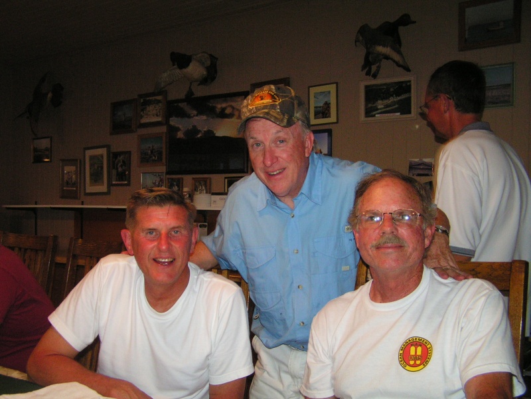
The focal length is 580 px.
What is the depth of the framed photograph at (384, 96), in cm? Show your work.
Edges: (360, 98), (416, 98)
Actual size: about 33.3 cm
Apparent size = 416 - 360 = 56 px
Depth = focal length * actual size / apparent size = 580 * 33.3 / 56 = 344.9 cm
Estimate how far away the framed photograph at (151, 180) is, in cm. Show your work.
Edges: (140, 180), (164, 179)
Actual size: about 19.1 cm
Apparent size = sqrt((164 - 140)^2 + (180 - 179)^2) = 24 px
Depth = focal length * actual size / apparent size = 580 * 19.1 / 24 = 461.6 cm
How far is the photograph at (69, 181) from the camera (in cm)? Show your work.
Edges: (70, 159), (70, 199)
Actual size: about 36.6 cm
Apparent size = 199 - 159 = 40 px
Depth = focal length * actual size / apparent size = 580 * 36.6 / 40 = 530.7 cm
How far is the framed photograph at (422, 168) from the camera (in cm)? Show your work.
Edges: (408, 167), (433, 167)
Actual size: about 14.8 cm
Apparent size = 433 - 408 = 25 px
Depth = focal length * actual size / apparent size = 580 * 14.8 / 25 = 343.4 cm
